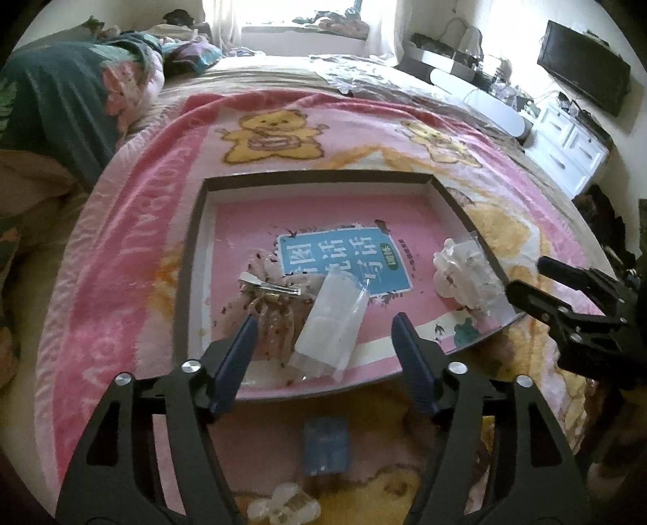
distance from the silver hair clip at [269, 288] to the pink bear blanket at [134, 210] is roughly 0.235 meters
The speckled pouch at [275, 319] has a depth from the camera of 0.171 meters.
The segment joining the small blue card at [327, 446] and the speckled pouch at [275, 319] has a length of 0.095 meters.
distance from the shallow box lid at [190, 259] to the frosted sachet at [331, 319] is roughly 0.129 meters
